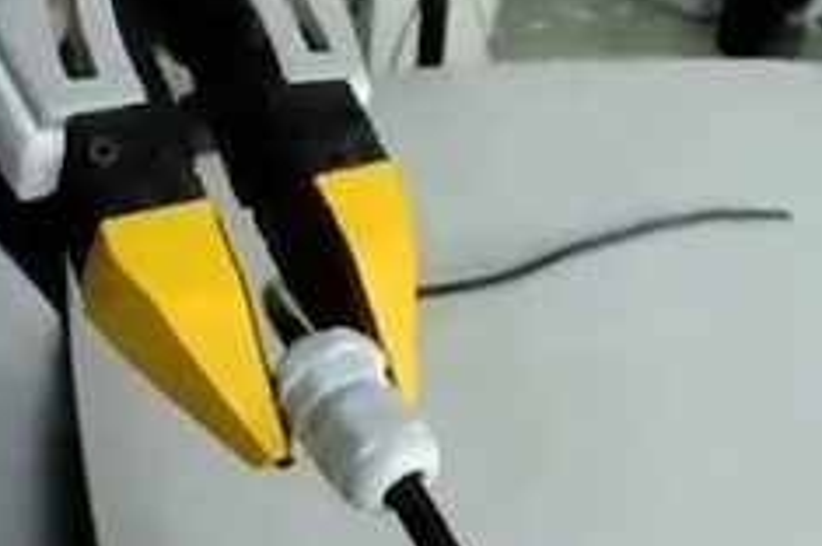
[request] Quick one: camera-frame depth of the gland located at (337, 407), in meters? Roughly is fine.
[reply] Roughly 0.12 m from the viewpoint.
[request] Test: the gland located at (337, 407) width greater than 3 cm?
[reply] No.
